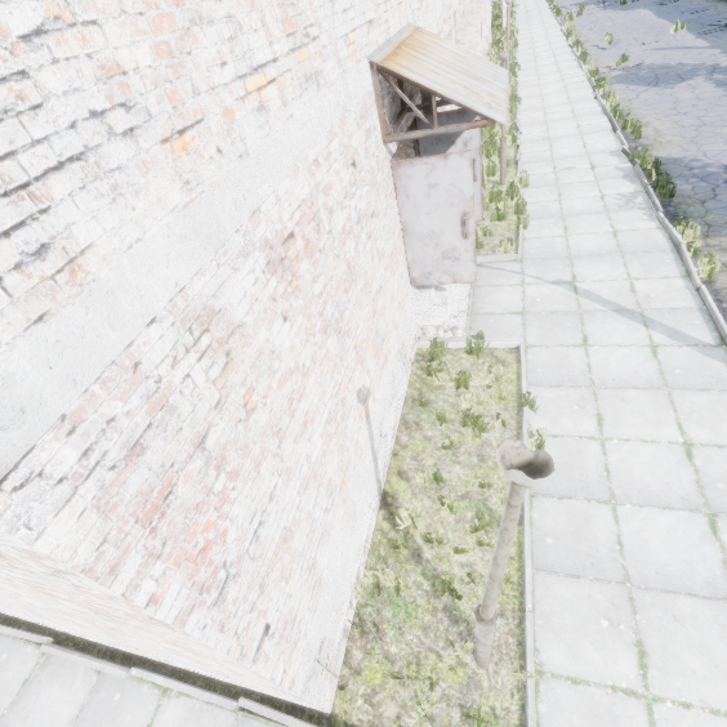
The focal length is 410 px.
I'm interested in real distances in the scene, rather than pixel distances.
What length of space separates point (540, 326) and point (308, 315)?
5.65 m

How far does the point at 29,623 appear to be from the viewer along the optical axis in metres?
5.74

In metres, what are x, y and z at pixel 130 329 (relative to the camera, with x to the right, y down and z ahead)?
(-1.10, -0.16, 1.96)

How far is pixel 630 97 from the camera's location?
16051mm

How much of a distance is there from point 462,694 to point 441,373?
4402 millimetres

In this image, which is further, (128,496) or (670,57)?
(670,57)

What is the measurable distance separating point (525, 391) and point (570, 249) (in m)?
4.71

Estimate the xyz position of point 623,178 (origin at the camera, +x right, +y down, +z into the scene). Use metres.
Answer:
(7.15, -5.08, 11.41)

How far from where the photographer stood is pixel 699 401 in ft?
19.5

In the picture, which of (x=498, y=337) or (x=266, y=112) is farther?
(x=498, y=337)

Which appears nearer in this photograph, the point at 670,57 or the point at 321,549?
the point at 321,549

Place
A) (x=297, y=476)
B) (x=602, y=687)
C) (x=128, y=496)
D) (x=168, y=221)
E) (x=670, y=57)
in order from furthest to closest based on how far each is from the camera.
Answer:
(x=670, y=57) → (x=602, y=687) → (x=297, y=476) → (x=168, y=221) → (x=128, y=496)

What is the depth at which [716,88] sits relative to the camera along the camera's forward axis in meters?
14.8

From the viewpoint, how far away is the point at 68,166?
5.54 ft

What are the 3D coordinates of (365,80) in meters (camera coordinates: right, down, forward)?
(0.02, -3.45, 5.11)

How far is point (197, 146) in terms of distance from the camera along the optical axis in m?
2.38

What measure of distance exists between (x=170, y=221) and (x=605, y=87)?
21.0 m

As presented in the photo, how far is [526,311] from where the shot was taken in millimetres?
8252

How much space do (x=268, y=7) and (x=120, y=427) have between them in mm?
3151

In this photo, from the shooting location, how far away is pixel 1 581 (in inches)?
109

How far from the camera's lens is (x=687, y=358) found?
21.5 feet

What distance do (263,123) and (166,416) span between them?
2.21 metres

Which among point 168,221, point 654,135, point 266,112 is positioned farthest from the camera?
point 654,135
